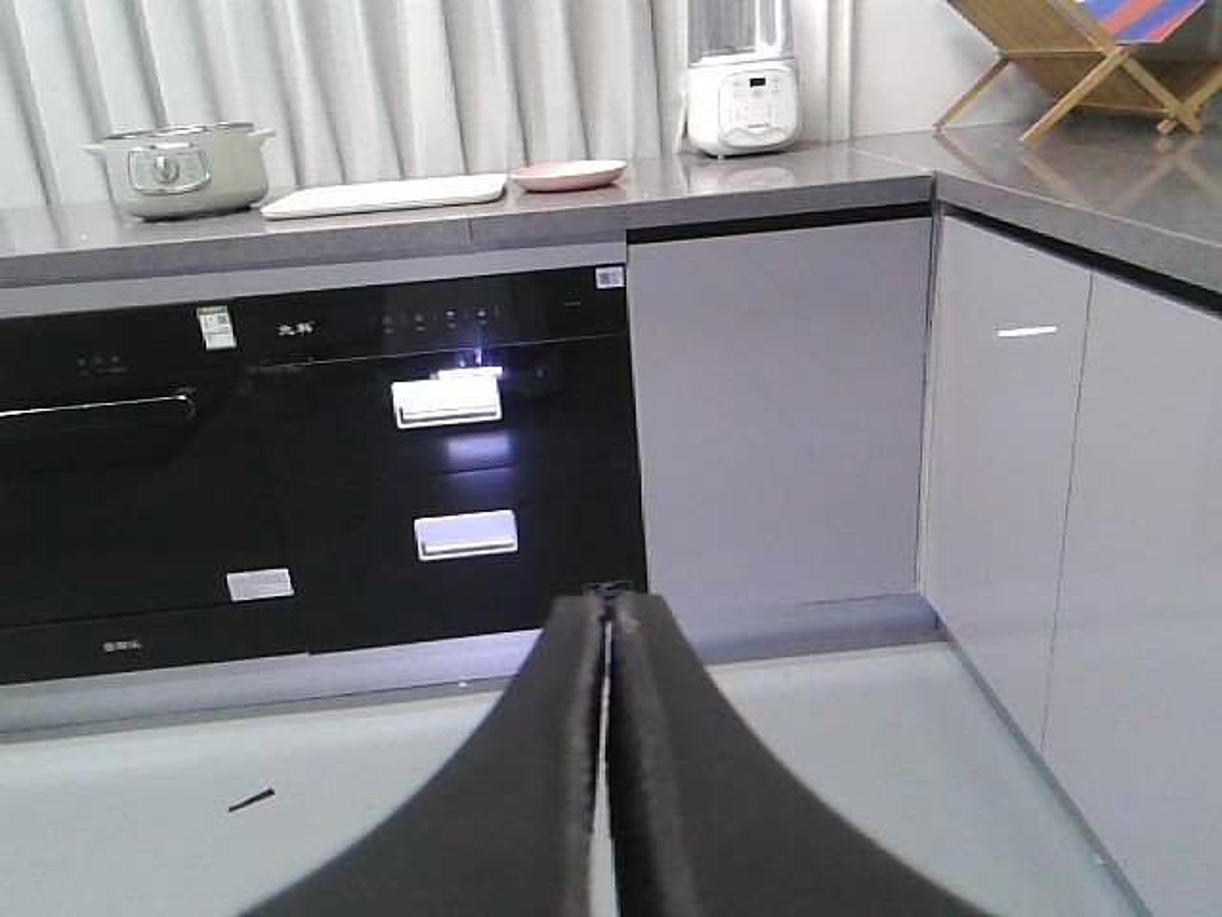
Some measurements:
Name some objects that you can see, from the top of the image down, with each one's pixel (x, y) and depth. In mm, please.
- white rice cooker: [743, 69]; 1732 mm
- silver cooking pot: [167, 172]; 1503 mm
- pink bowl: [592, 174]; 1525 mm
- white cutting board: [480, 188]; 1550 mm
- black oven: [390, 465]; 1525 mm

